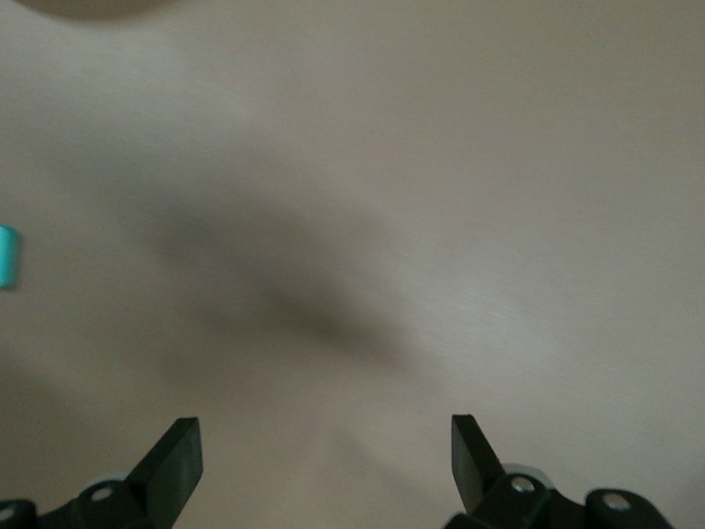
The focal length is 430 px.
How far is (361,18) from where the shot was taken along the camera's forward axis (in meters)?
0.237

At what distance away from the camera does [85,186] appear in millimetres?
239

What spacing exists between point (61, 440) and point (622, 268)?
0.335 m

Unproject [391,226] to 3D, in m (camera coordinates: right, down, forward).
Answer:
(0.021, -0.022, 0.239)

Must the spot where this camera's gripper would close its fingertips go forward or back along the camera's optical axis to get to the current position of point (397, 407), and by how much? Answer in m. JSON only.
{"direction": "forward", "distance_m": 0.077}

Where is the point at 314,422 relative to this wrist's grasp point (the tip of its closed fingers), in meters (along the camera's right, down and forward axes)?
(-0.012, 0.029, 0.077)

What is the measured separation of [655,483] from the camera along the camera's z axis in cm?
24.2

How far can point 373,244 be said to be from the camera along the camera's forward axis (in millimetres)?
240

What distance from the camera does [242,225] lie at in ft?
0.786

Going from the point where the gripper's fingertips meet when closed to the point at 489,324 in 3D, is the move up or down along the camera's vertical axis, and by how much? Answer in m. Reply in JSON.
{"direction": "up", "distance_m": 0.027}

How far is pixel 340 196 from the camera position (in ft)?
0.785

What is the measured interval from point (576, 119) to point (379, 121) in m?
0.111

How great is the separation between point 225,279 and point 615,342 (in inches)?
8.82

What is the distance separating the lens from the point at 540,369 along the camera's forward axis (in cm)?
24.1

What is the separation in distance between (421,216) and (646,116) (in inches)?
5.48

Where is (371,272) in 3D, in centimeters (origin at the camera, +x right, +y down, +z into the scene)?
(1.0, 0.4, 24.0)

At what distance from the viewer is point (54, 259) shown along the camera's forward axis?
0.240 meters

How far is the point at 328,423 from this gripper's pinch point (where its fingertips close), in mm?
83

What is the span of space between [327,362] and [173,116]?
0.537 ft

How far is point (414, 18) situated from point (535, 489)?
9.30 inches

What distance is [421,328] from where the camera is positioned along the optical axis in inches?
9.46

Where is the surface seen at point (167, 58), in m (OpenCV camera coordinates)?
(-0.105, -0.117, 0.238)
